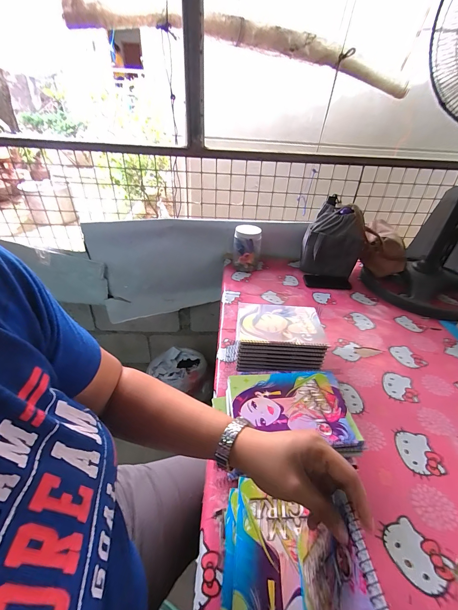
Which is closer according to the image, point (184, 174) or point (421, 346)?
point (421, 346)

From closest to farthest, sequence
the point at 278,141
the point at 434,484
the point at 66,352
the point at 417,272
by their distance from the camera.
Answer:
the point at 66,352 → the point at 434,484 → the point at 417,272 → the point at 278,141

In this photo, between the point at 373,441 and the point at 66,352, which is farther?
the point at 373,441

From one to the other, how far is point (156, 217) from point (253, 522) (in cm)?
100.1

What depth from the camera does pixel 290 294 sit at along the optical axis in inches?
36.29

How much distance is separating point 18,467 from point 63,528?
59 mm

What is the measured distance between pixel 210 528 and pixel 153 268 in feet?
3.032

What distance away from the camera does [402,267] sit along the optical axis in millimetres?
976

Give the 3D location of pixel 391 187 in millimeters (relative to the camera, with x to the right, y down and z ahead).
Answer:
(629, -455, 1040)

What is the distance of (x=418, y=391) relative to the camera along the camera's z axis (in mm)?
604

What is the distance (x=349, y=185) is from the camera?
1029 mm

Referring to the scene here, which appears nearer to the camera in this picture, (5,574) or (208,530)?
(5,574)

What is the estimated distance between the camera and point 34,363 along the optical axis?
0.222 meters

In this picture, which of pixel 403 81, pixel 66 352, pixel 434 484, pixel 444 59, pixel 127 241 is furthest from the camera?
pixel 403 81

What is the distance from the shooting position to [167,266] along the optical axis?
113.1cm

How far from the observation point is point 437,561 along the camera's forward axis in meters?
0.373

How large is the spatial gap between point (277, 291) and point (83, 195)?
81.5cm

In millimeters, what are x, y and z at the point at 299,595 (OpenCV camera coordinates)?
(79, 325, 299)

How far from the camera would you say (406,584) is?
0.355 meters

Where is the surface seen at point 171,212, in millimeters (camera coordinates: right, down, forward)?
(-227, -368, 1060)

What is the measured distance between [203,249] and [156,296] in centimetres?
29.1

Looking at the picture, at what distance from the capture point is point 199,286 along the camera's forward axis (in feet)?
3.856

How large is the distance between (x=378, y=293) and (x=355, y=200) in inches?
15.47
